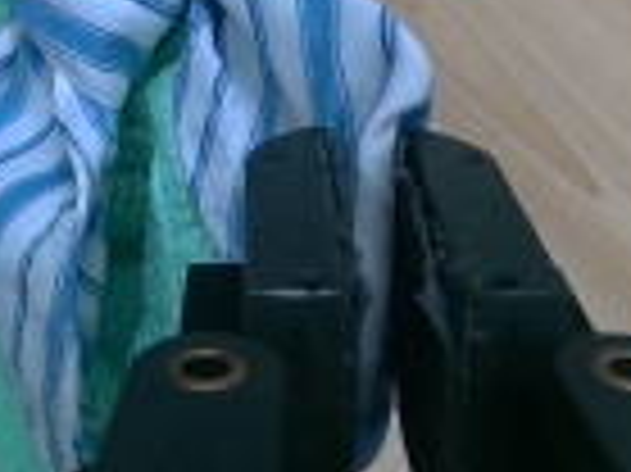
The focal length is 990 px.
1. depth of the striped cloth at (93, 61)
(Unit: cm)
9.7
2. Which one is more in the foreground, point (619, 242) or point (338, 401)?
point (338, 401)
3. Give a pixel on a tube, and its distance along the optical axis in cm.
not in view
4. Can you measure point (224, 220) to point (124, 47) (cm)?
2.0
